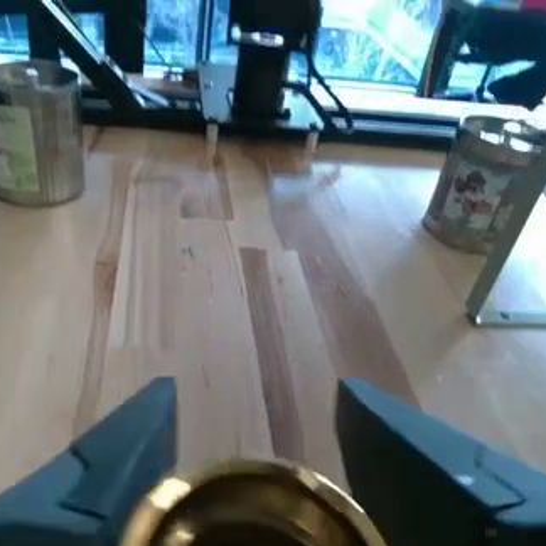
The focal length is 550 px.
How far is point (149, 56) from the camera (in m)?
1.024
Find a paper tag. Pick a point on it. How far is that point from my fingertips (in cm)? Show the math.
Where the fingertips would meet: at (268, 395), depth ≈ 10.9 cm
Paper tag: at (4, 118), depth ≈ 39.0 cm
Forward = object depth - fingertip depth = 39.0 - 10.9 = 28.1 cm
Right of the fingertips ≈ -16.2 cm
Down from the fingertips ≈ -15.0 cm
Straight-line distance = sqrt(forward^2 + right^2 + down^2) = sqrt(28.1^2 + (-16.2)^2 + (-15.0)^2) = 35.7 cm
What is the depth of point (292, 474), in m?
0.082
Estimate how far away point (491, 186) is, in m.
0.411
